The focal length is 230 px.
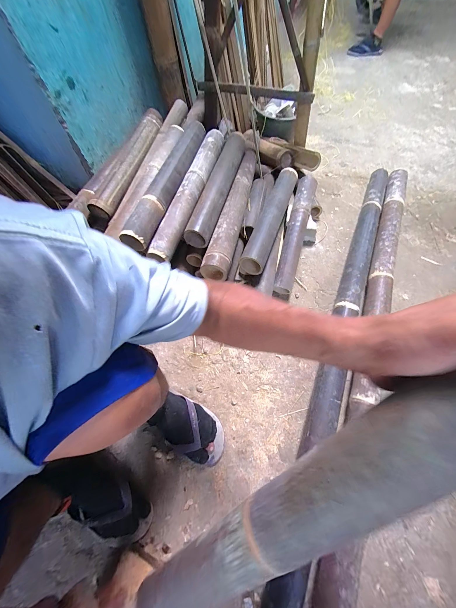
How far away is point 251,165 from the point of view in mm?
891

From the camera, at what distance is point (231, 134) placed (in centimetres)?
88.2

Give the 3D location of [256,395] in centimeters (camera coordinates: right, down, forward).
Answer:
(8.0, 25.1, 61.2)

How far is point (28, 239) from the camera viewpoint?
0.388 ft

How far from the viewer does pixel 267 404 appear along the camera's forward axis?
1.968ft

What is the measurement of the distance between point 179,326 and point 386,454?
203 millimetres

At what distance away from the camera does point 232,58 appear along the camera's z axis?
1085 millimetres

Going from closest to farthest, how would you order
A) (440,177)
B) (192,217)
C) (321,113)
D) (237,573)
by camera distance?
1. (237,573)
2. (192,217)
3. (440,177)
4. (321,113)

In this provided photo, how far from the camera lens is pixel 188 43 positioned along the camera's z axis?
111.1cm

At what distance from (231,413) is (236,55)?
61.16 inches

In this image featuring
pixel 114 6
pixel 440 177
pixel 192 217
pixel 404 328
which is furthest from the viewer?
pixel 440 177

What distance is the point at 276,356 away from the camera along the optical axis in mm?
659

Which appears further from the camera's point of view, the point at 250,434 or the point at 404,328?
the point at 250,434

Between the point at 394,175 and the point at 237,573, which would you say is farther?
the point at 394,175

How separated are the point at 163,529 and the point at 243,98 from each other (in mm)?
1578

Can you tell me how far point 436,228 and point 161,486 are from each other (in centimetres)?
126.9

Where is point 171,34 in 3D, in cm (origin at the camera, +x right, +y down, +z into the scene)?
(-19.4, -94.1, 82.0)

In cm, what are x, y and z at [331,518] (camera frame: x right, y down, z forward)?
(8.4, 17.3, 17.7)

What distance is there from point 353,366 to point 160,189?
649mm

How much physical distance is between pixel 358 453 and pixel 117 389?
7.83 inches

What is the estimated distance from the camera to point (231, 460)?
54.3cm

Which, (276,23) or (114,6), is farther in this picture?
(276,23)

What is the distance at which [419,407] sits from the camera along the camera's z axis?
0.480 ft
